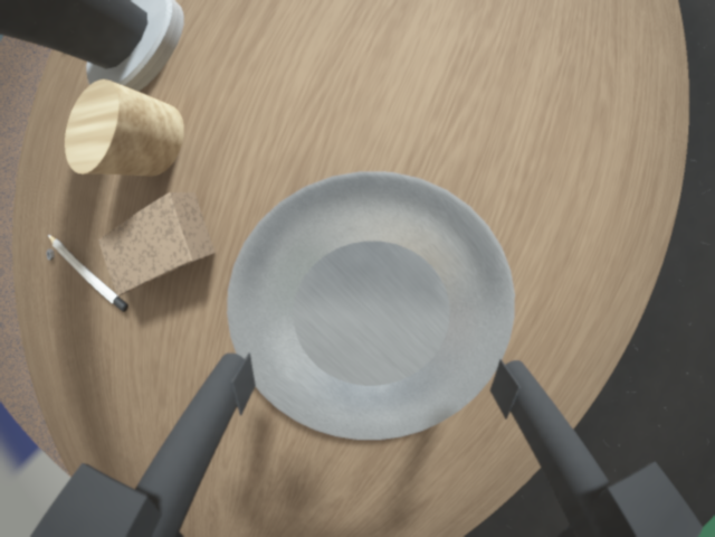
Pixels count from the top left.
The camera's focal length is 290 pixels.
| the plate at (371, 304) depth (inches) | 6.6 |
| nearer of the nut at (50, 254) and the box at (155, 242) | box |
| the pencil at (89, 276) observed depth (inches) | 6.6 |
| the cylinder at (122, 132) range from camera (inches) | 3.9 |
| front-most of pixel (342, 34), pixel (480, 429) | pixel (342, 34) |
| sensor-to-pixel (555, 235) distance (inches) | 6.3 |
